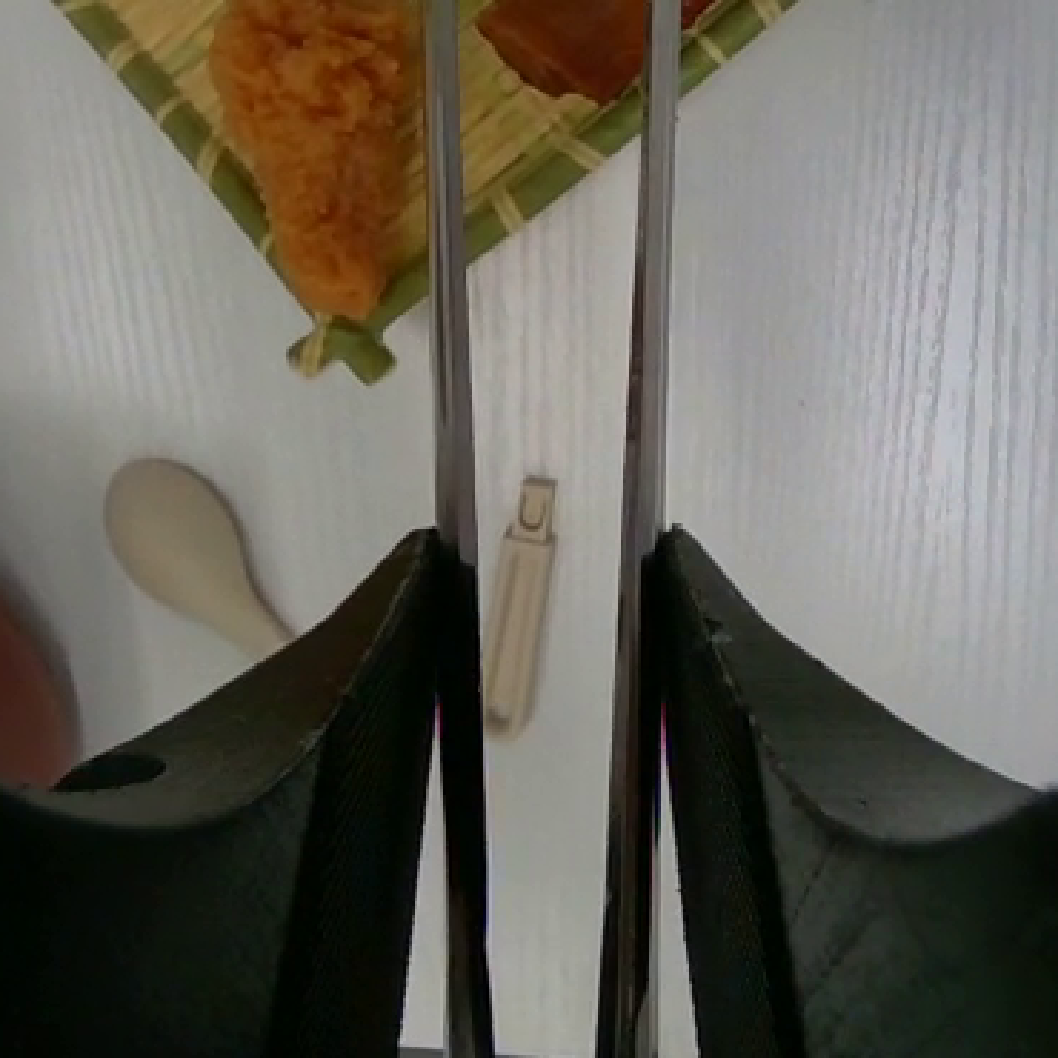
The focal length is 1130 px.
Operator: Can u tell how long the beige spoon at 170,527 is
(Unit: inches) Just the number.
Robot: 2.0
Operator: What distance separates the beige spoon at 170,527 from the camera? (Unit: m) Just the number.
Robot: 0.290
